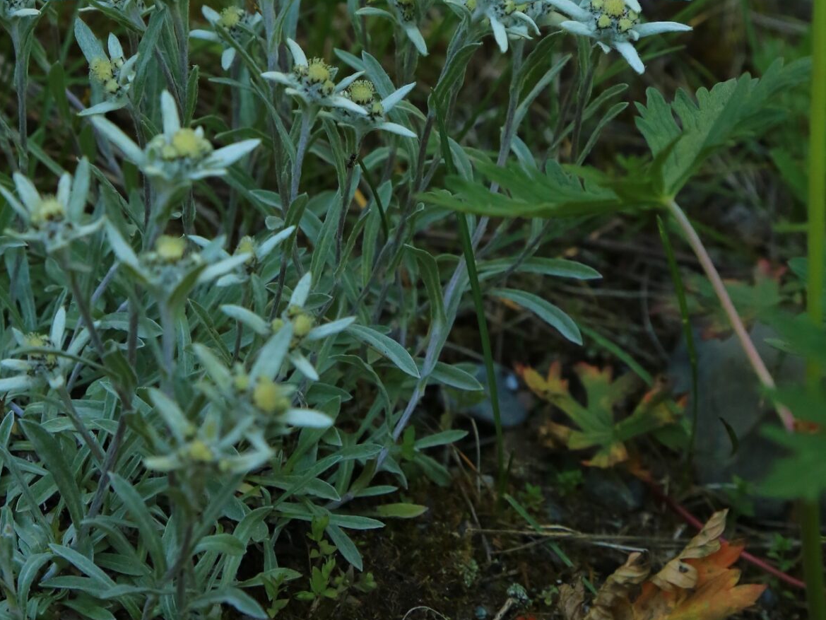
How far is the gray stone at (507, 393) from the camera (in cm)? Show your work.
Endpoints: (449, 397), (533, 398)
Physical size ≈ 2.3 cm
Size in the image = √((533 − 449)² + (398 − 397)²) = 84 px
Focal length ≈ 3490 px
Distance = focal length × physical size / size in the image = 3490 × 2.3 / 84 = 95.6 cm
